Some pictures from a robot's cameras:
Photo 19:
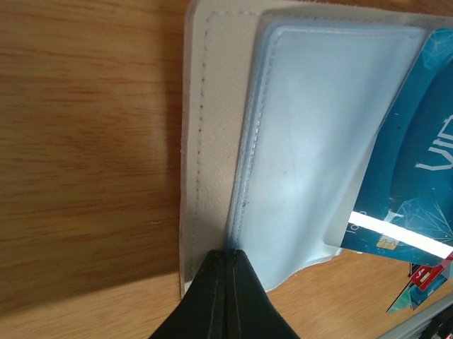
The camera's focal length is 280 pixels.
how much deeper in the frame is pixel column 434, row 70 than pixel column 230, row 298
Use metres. 0.023
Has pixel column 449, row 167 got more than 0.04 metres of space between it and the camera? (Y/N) Y.
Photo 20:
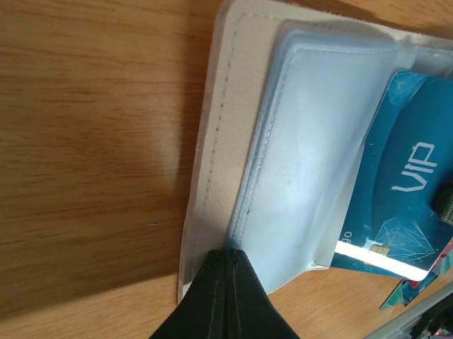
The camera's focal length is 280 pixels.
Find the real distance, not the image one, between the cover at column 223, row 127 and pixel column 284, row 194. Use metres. 0.035
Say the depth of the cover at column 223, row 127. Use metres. 0.071
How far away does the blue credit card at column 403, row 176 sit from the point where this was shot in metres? 0.102
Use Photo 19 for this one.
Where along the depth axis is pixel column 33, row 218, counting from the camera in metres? 0.063
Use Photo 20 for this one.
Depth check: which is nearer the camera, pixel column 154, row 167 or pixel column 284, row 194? pixel column 154, row 167
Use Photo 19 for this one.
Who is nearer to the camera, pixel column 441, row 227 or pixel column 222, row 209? pixel column 222, row 209
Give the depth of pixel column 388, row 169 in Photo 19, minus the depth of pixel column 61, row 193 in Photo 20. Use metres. 0.039
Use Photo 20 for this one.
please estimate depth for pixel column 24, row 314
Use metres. 0.072
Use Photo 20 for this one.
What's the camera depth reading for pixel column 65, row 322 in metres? 0.081
